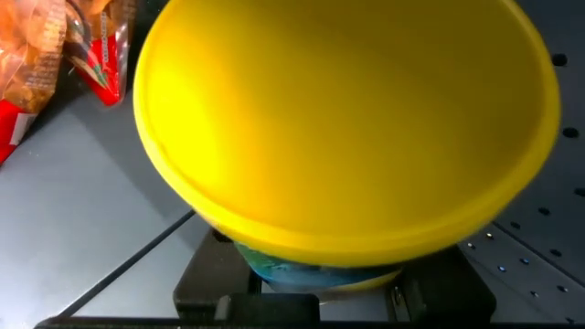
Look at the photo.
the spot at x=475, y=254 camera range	0.24 metres
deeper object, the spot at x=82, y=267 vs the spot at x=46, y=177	the spot at x=46, y=177
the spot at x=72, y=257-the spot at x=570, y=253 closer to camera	the spot at x=570, y=253
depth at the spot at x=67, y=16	0.25 metres
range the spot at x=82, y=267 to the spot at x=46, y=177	0.10 metres
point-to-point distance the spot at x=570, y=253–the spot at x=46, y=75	0.43 metres
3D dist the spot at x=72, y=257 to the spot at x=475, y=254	0.32 metres
